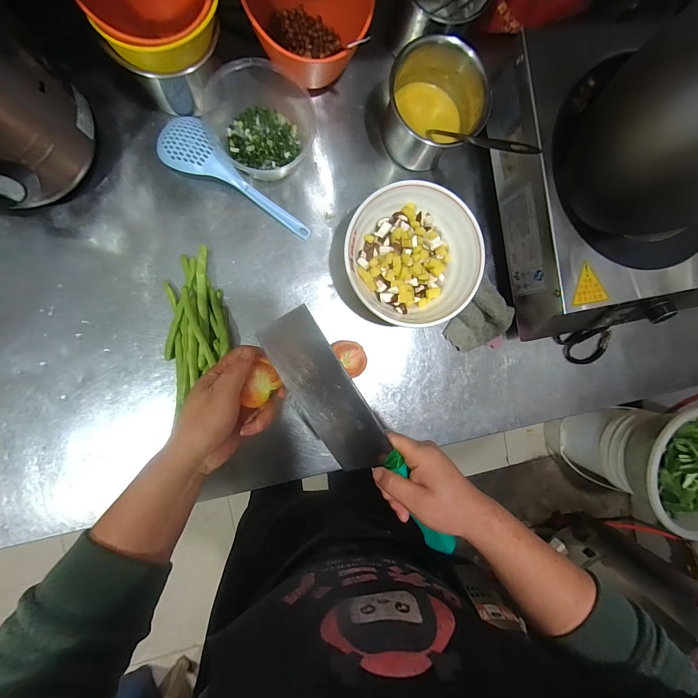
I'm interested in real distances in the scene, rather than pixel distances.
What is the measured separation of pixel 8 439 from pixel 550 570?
2.206 feet

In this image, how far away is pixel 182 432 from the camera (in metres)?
0.296

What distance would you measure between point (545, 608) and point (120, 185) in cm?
71.0

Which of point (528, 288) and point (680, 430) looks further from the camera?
point (680, 430)

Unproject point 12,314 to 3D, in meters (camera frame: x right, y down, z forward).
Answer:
(-0.459, -0.046, 0.431)

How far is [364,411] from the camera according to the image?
1.043 ft

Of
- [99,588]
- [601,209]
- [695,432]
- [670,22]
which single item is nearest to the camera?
[99,588]

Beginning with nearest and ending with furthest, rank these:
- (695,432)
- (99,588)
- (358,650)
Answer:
1. (358,650)
2. (99,588)
3. (695,432)

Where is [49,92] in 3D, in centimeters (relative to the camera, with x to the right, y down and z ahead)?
(-32.0, -27.4, 33.8)

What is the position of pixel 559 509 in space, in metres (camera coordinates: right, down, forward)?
(0.965, 0.734, 1.448)

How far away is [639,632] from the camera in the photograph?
0.917 feet

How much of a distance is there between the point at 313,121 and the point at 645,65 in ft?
1.306

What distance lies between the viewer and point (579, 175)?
0.422 m

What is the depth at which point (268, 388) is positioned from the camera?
34.2cm

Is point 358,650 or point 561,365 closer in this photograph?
point 358,650

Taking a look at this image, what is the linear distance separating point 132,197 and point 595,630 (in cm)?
73.0

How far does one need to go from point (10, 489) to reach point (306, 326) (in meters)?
0.494

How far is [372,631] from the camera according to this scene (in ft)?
0.757

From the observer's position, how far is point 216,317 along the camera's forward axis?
17.90 inches

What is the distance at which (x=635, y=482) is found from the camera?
3.446ft

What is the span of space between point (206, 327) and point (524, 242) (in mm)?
475

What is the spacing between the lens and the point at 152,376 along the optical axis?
461mm

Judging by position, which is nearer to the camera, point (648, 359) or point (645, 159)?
point (645, 159)
